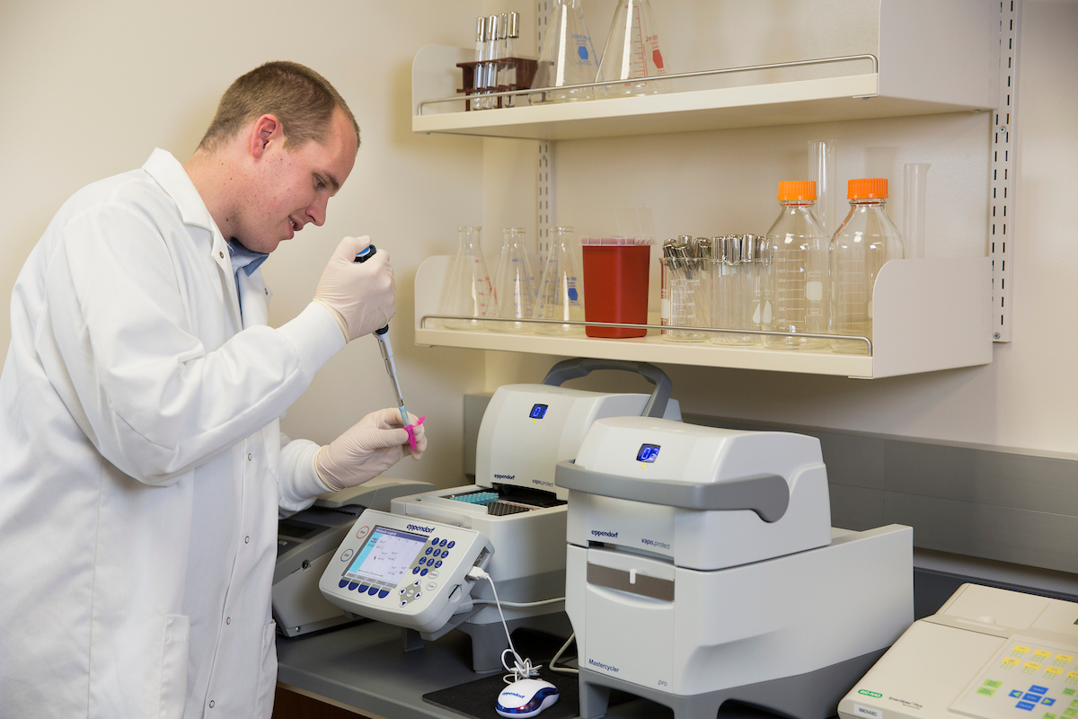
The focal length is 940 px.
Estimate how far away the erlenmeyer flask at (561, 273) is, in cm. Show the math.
Endpoints: (558, 226), (558, 334)
True size ≈ 22.6 cm
Size in the image = 334 - 226 = 108 px
Distance = focal length * true size / size in the image = 940 * 22.6 / 108 = 196.7 cm
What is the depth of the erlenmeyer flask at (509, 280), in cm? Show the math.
Endpoints: (523, 228), (509, 331)
True size ≈ 22.6 cm
Size in the image = sqrt((523 - 509)^2 + (331 - 228)^2) = 104 px
Distance = focal length * true size / size in the image = 940 * 22.6 / 104 = 204.3 cm
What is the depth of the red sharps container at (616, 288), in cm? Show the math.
Endpoints: (616, 238), (616, 338)
True size ≈ 18.3 cm
Size in the image = 338 - 238 = 100 px
Distance = focal length * true size / size in the image = 940 * 18.3 / 100 = 172.0 cm
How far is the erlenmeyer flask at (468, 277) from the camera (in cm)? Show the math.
Endpoints: (469, 227), (468, 329)
True size ≈ 22.8 cm
Size in the image = sqrt((469 - 468)^2 + (329 - 227)^2) = 102 px
Distance = focal length * true size / size in the image = 940 * 22.8 / 102 = 210.1 cm
